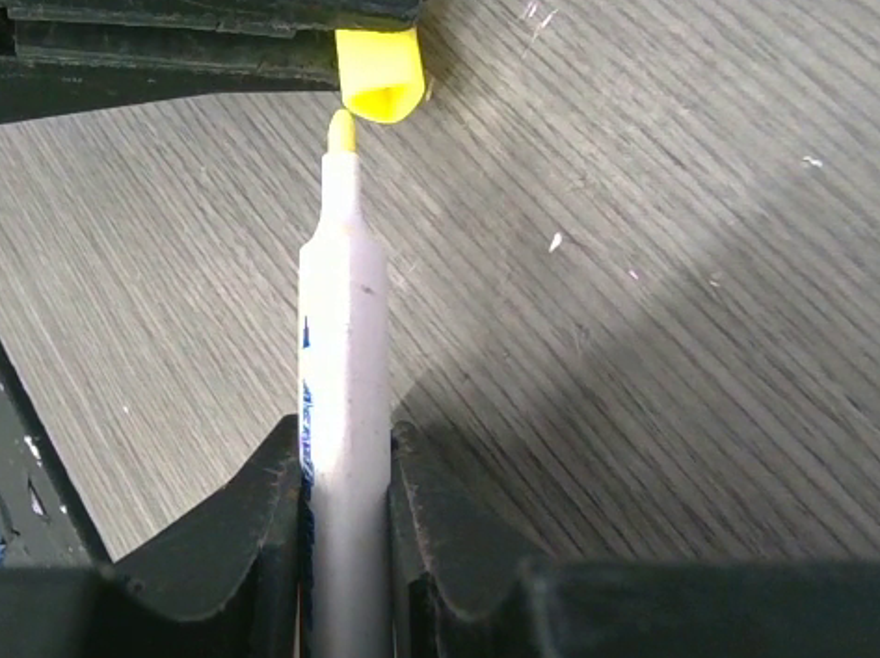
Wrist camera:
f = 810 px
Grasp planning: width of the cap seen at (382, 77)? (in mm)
13 millimeters
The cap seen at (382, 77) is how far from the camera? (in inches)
4.9 inches
